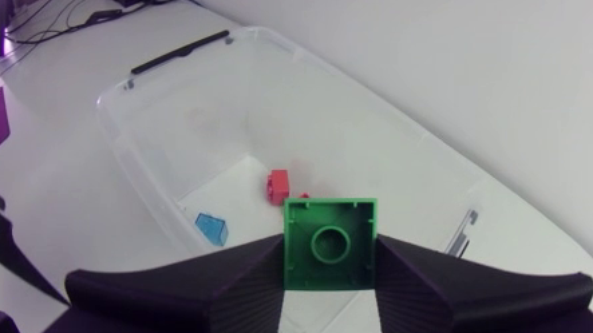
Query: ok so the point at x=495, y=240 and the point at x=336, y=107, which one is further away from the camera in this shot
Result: the point at x=495, y=240
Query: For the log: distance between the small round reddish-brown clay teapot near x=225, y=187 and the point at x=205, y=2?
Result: not in view
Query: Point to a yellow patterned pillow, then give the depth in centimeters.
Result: yellow patterned pillow not visible
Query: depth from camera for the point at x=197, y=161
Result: 35.2 cm
